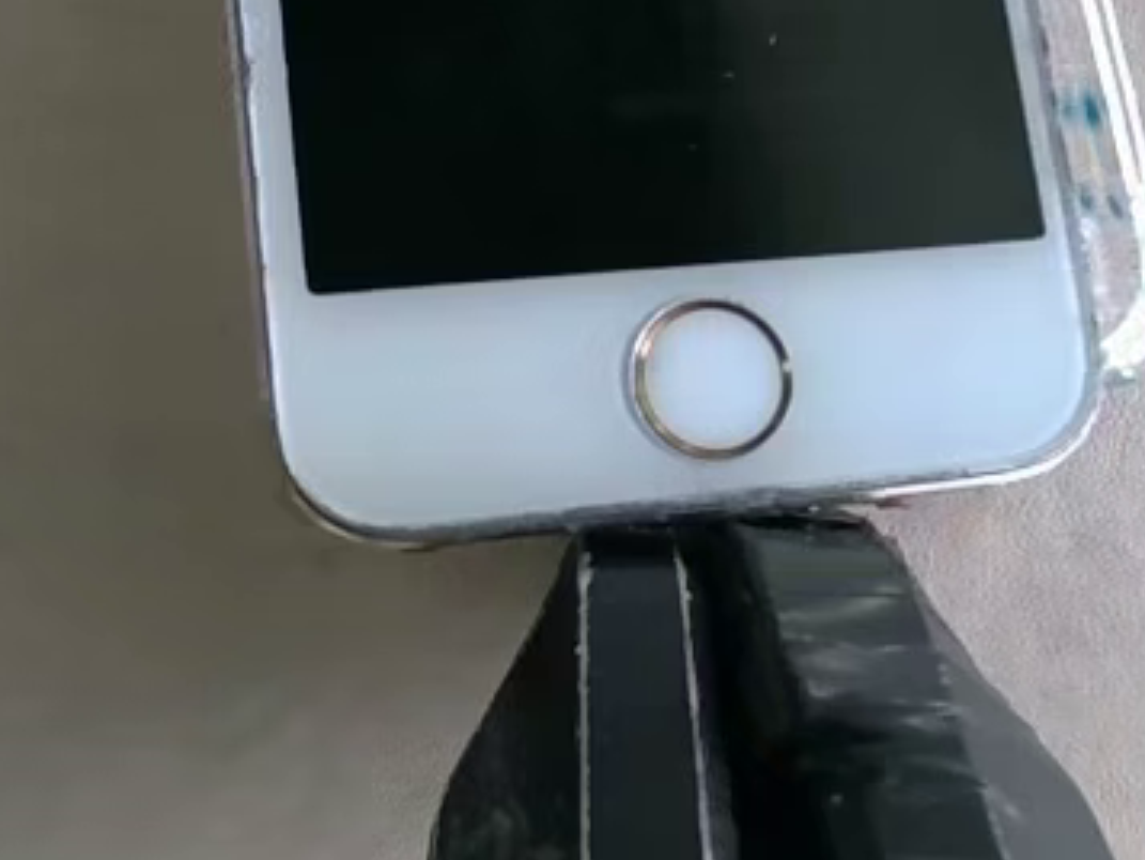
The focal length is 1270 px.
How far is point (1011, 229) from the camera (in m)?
0.09
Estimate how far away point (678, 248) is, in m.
0.09
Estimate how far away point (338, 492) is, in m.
0.08
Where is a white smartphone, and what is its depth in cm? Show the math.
Pixel: (652, 142)
Edge pixels: (240, 105), (1039, 28)
Span in pixels = sqrt((1039 - 240)^2 + (105 - 28)^2) = 803 px
True span: about 5.6 cm
Depth = focal length * true span / span in pixels = 1270 * 5.6 / 803 = 8.9 cm
